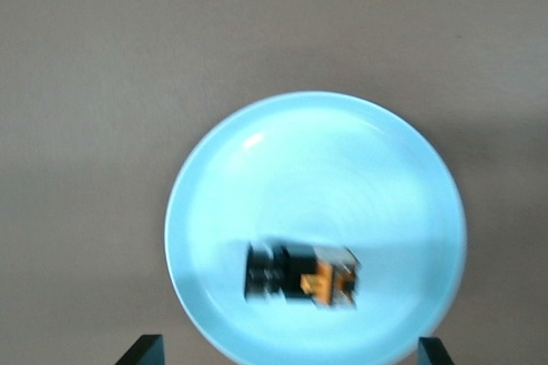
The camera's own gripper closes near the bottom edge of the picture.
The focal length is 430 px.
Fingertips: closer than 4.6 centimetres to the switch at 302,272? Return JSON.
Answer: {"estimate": false}
